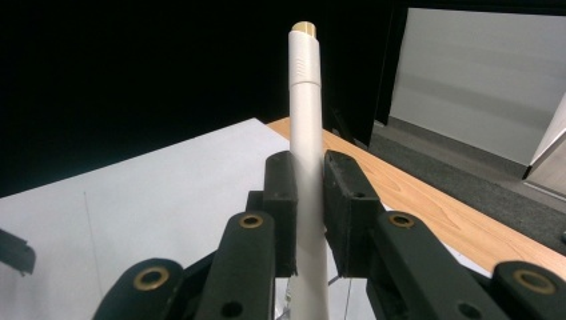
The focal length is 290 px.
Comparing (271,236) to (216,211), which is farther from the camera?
(216,211)

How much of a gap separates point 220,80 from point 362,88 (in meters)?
0.69

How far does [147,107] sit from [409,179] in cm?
55.7

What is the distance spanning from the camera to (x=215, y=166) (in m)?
0.43

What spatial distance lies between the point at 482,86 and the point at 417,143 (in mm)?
453

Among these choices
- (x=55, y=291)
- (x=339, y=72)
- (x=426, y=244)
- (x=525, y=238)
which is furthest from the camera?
(x=339, y=72)

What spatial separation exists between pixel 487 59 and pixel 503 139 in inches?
15.28

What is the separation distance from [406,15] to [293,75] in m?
1.71

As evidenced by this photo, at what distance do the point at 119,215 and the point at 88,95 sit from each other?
342mm

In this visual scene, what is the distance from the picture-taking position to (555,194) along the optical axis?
127.7 centimetres

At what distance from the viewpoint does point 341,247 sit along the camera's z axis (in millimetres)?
76

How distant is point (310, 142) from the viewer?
0.09 m

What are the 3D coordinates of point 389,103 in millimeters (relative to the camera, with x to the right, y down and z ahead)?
(657, -346, 1784)

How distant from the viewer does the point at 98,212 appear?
0.35 meters

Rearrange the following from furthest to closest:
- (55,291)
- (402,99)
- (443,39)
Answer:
(402,99) > (443,39) > (55,291)

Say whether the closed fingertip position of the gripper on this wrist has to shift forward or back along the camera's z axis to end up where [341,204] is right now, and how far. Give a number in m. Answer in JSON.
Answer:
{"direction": "back", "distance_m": 0.037}

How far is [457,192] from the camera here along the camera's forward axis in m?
1.39

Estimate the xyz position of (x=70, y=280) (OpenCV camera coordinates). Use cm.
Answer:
(-20.4, 11.7, 27.7)

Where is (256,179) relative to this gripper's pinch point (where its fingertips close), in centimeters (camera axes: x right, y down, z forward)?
(-4.4, 2.1, 28.7)

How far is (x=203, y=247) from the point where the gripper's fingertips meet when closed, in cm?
23.0

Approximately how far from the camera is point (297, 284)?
8.6cm

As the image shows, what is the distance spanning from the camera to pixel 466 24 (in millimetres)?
1324

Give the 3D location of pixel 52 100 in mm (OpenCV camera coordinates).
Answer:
(-424, -109, 531)

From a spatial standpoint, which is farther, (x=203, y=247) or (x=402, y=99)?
(x=402, y=99)

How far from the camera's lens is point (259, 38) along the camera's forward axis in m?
0.79

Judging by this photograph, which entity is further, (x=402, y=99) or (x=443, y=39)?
(x=402, y=99)

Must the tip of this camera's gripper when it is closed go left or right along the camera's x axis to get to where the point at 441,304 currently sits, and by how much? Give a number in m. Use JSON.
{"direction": "right", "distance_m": 0.016}
